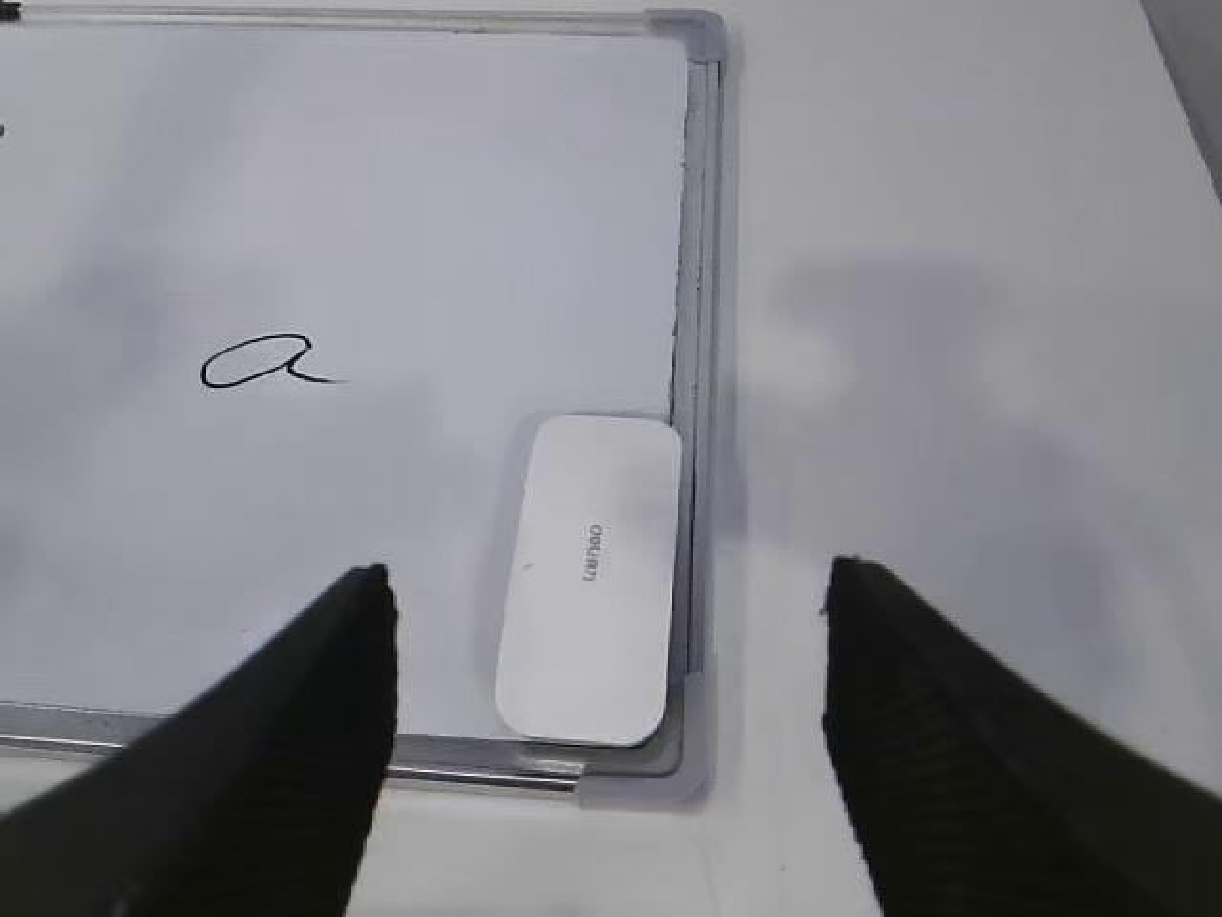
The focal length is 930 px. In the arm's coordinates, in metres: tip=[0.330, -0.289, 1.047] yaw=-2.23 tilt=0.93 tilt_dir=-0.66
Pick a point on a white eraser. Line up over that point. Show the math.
White eraser: at (590, 579)
Where the gripper would land: (590, 828)
Offset right in the picture ~ 0.000 m
Offset up in the picture ~ 0.081 m
Picture right, in the arm's axes = (cos(yaw), sin(yaw)) = (cos(-2.23), sin(-2.23)) = (-0.612, -0.790)
Picture up, in the arm's axes = (-sin(yaw), cos(yaw)) = (0.790, -0.612)
Move = offset right * picture right + offset up * picture up = 0.000 * (-0.612, -0.790) + 0.081 * (0.790, -0.612) = (0.064, -0.050) m
Target = tip + move = (0.330, -0.289) + (0.064, -0.050) = (0.394, -0.339) m
Length of the move = sqrt(0.064**2 + (-0.050)**2) = 0.081 m
Lined up before moving (within 0.02 m)? 0.081 >= 0.02, so no
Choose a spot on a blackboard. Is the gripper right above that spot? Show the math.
Blackboard: at (380, 230)
Where the gripper would land: (590, 828)
Offset right in the picture ~ -0.110 m
Offset up in the picture ~ 0.293 m
Picture right, in the arm's axes = (cos(yaw), sin(yaw)) = (cos(-2.23), sin(-2.23)) = (-0.612, -0.790)
Picture up, in the arm's axes = (-sin(yaw), cos(yaw)) = (0.790, -0.612)
Move = offset right * picture right + offset up * picture up = -0.110 * (-0.612, -0.790) + 0.293 * (0.790, -0.612) = (0.299, -0.092) m
Target = tip + move = (0.330, -0.289) + (0.299, -0.092) = (0.629, -0.381) m
Length of the move = sqrt(0.299**2 + (-0.092)**2) = 0.313 m
Lined up (within 0.02 m)? 0.313 >= 0.02, so no
